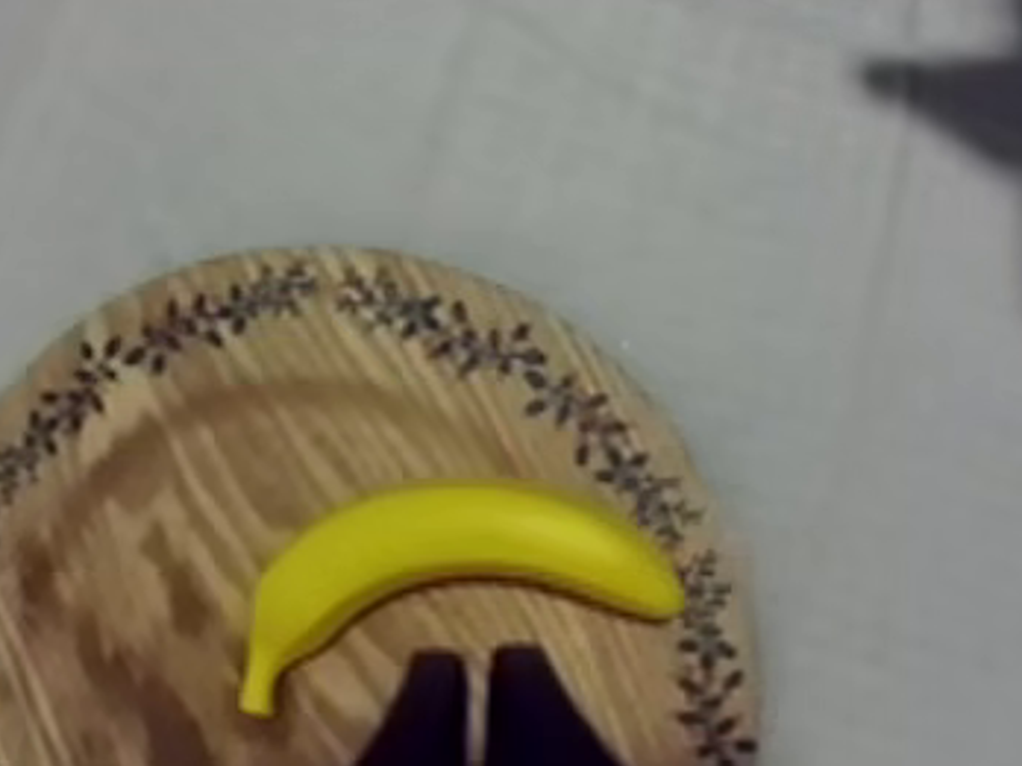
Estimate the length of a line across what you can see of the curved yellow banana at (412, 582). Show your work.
Actual size ≈ 13.7 cm
Endpoints: (254, 621), (636, 528)
Size in the image = √((636 - 254)² + (621 - 528)²) = 393 px
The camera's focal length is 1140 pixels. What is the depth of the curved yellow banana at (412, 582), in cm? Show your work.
Distance = focal length × actual size / size in the image = 1140 × 13.7 / 393 = 39.7 cm
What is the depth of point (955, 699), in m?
0.371
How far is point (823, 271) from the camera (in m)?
0.412
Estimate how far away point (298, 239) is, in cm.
44.9
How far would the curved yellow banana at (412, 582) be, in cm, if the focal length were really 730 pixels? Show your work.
Distance = focal length × actual size / size in the image = 730 × 13.7 / 393 = 25.4 cm
